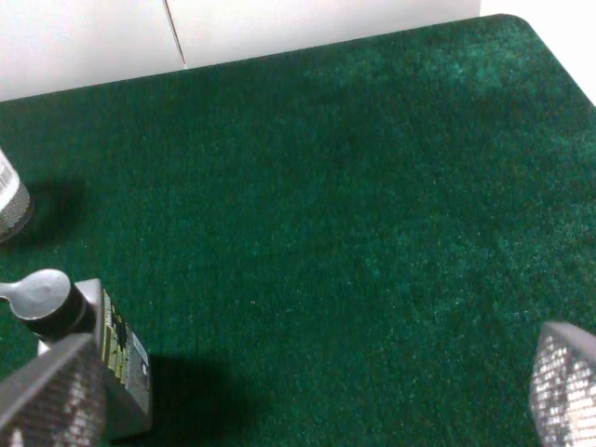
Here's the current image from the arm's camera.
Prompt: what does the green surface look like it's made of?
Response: some kind of short-pile carpet or felt

Prompt: Between the bottle at (x=111, y=358) and the point at (x=534, y=222), which is further from where the shot was taken?
Response: The point at (x=534, y=222).

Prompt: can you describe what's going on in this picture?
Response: a gripper is looking down at a dark green, fuzzy surface that's mostly empty. on the left there's a greyish container with a rounded cap and a label on its side, and part of another container is cut off at the edge behind it. a white panel or wall runs along the back.

Prompt: How much distance lies between the point at (x=237, y=199) and the point at (x=507, y=366), point to point? No need to be exact.
Response: About 27 cm.

Prompt: How far apart are the point at (x=251, y=349) and the bottle at (x=111, y=358) in real space, point to point? No need to be exact.
Response: About 12 cm.

Prompt: Could you tell me how far apart the point at (x=534, y=222) and the point at (x=135, y=282) really are? No need to be exact.
Response: About 33 cm.

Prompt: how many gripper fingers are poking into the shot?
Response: two

